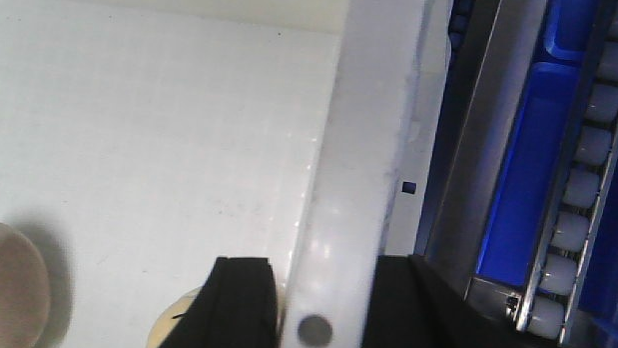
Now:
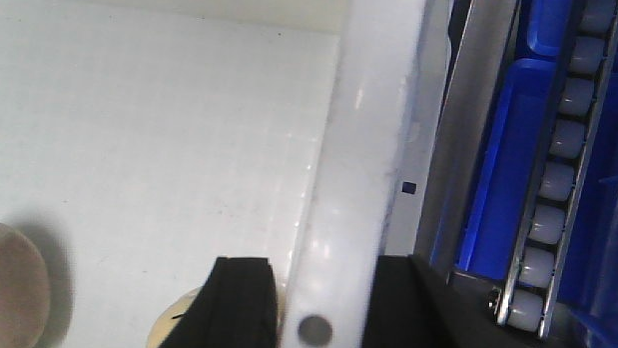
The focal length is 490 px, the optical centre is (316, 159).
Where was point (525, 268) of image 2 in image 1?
[546, 275]
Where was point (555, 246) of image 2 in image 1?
[578, 254]
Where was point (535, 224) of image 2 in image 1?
[558, 231]
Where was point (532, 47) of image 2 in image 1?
[549, 51]
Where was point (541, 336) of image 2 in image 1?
[561, 344]
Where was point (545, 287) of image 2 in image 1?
[566, 295]
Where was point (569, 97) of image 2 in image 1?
[594, 103]
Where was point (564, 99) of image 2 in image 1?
[590, 105]
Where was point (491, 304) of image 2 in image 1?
[510, 310]
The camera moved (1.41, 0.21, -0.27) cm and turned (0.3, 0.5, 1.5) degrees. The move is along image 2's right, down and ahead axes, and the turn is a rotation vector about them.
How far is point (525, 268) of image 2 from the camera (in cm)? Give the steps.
Match in image 1: (546, 275)
Lens distortion: small
Corrected for the turn = (546, 275) rotated by (-0.3, -0.5, -1.5) degrees = (544, 271)
Shift in x = 544 − 525 = 19 px
Pixels from centre = 544 − 316 = 228 px
Depth = (focal length × move right − pixels from centre × move ahead) / shift = (490 × 1.41 − 228 × (-0.27)) / 19 = (690.9 − (-61.56)) / 19 = 752.46 / 19 = 39.6 cm
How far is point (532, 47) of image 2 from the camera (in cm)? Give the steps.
Match in image 1: (549, 51)
Lens distortion: small
Corrected for the turn = (549, 51) rotated by (-0.3, -0.5, -1.5) degrees = (541, 48)
Shift in x = 541 − 532 = 9 px, too small to triangulate
Estimated depth ≈ 79.1 cm
